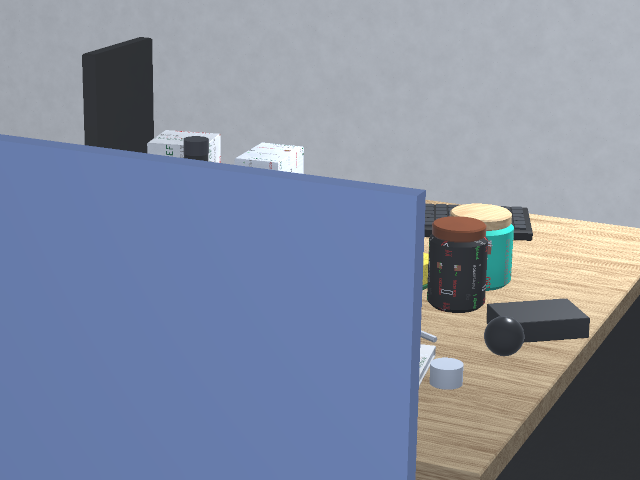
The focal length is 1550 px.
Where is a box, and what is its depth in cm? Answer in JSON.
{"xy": [544, 319], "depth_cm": 184.8}
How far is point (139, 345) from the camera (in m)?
1.35
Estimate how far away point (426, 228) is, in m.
2.24
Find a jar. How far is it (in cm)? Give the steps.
Position in the image: (457, 264)
Edge pixels: (455, 312), (459, 216)
Span in pixels = √((459 − 455)² + (312 − 216)²) = 96 px
Physical span ≈ 12.2 cm
Depth = focal length × physical span / span in pixels = 1550 × 12.2 / 96 = 197.0 cm
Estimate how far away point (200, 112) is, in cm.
584.0
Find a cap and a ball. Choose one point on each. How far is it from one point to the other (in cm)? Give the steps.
Cap: pixel (446, 373), depth ≈ 170.0 cm
Ball: pixel (504, 336), depth ≈ 177.7 cm
Gap across the image ≈ 8.1 cm
Depth gap = 177.7 − 170.0 = 7.7 cm
Distance = √(gap across the image² + depth gap²) = √(8.1² + 7.7²) = 11.2 cm
